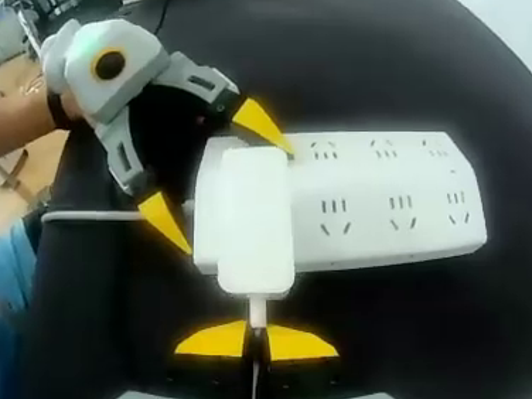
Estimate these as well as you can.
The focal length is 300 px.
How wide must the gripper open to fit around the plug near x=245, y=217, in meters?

0.028

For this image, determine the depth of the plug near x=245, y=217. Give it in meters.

0.112

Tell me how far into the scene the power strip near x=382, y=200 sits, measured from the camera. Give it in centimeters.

17.9

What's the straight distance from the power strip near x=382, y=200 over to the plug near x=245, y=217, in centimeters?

10.8

